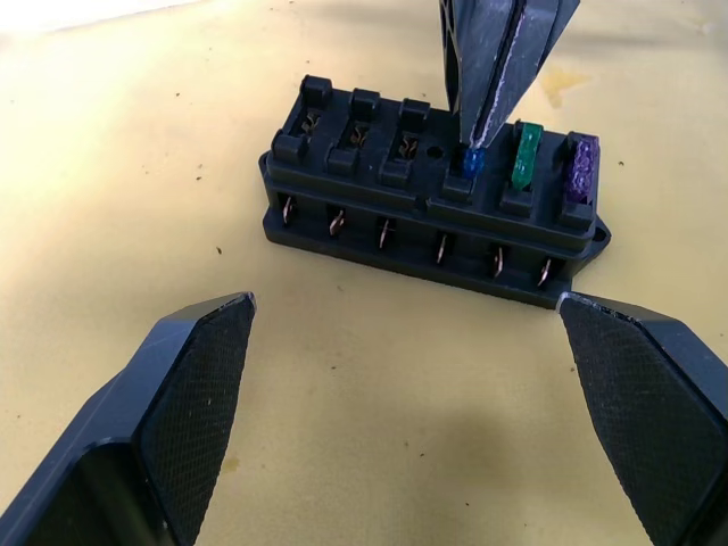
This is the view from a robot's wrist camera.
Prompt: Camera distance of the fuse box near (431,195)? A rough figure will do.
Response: Approximately 12 cm.

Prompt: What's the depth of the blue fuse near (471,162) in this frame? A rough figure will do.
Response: Approximately 12 cm.

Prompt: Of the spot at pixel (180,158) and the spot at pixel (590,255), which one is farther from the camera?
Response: The spot at pixel (180,158).

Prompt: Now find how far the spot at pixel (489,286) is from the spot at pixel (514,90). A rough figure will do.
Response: Approximately 5 cm.

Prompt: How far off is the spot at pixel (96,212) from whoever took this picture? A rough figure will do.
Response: Approximately 15 cm.

